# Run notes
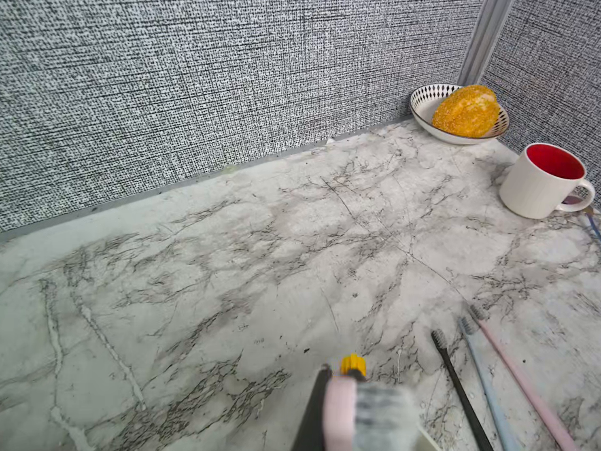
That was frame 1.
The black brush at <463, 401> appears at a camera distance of 24.7 cm.
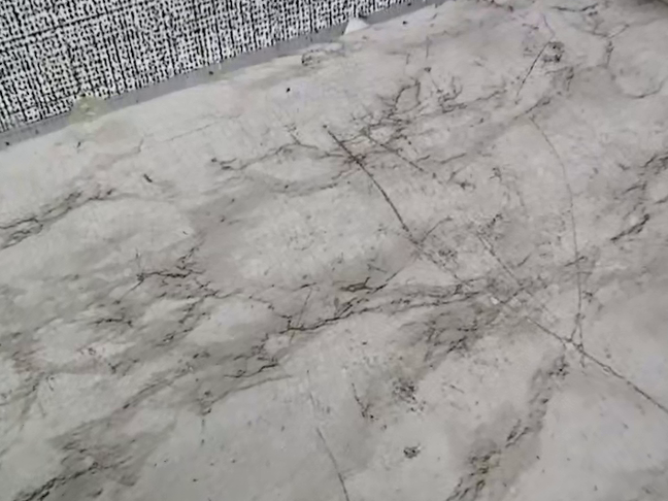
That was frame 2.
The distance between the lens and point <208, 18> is 48.9 cm.
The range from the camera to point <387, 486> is 29.4 cm.
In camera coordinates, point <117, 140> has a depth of 42.4 cm.
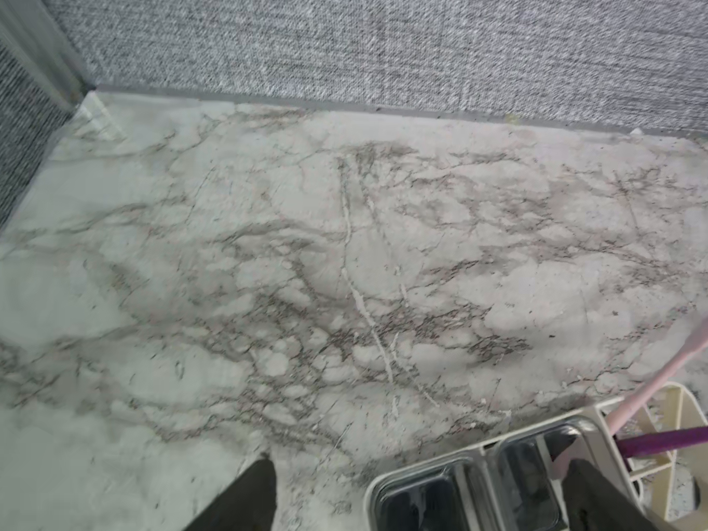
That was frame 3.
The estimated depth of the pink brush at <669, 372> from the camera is 16.9 cm.
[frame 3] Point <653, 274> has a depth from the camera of 35.7 cm.
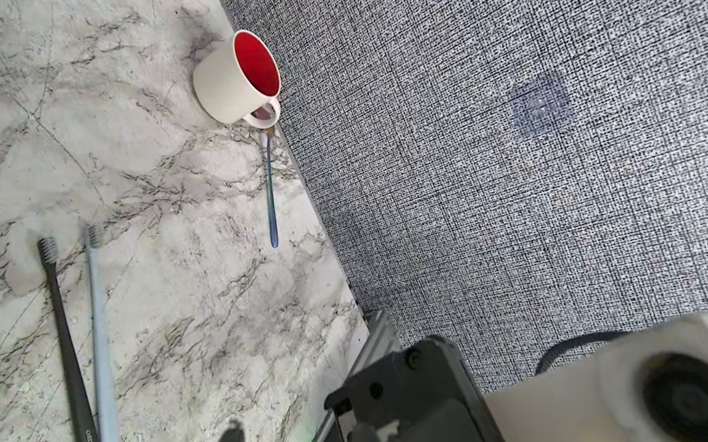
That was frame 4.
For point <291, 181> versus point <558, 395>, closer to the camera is point <558, 395>.
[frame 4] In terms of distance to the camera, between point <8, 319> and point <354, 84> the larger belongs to point <354, 84>.
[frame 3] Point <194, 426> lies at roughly 32.0 cm from the camera.
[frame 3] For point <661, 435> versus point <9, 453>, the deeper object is point <9, 453>.
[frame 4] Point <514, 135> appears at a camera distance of 61.1 cm.
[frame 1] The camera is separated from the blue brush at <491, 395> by 25.0 cm.
